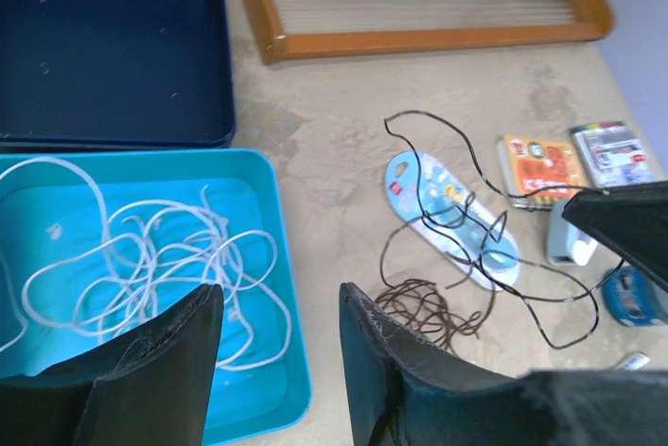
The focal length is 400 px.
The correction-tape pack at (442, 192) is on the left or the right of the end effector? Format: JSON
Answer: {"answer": "right"}
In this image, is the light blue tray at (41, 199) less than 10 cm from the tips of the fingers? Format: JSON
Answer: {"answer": false}
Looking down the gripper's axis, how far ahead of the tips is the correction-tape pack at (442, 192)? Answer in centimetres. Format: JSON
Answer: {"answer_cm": 21.2}
